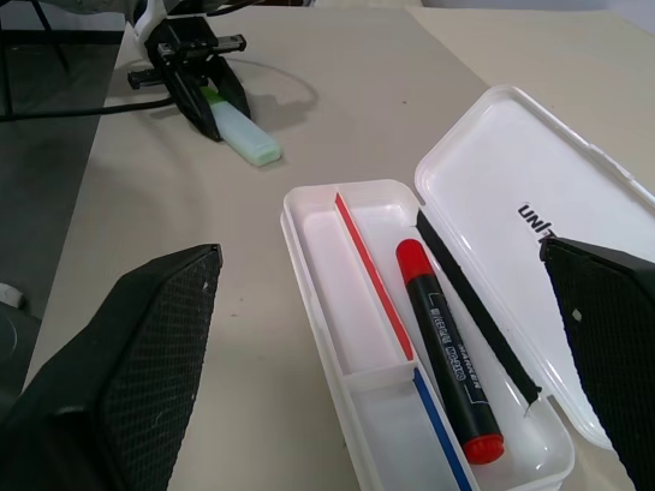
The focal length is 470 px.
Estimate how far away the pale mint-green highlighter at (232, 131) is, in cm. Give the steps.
True span ≈ 2.6 cm
Endpoints: (225, 141), (245, 117)
Apparent span = √((245 − 225)² + (141 − 117)²) = 31 px
Distance from the camera = focal length × true span ÷ apparent span = 470 × 2.6 ÷ 31 = 39.4 cm
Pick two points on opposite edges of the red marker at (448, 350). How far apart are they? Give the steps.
True span ≈ 1.8 cm
Endpoints: (430, 358), (463, 345)
Apparent span = √((463 − 430)² + (358 − 345)²) = 35 px
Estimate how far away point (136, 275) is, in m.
0.075
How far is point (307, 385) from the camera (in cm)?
22.9
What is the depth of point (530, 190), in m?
0.268
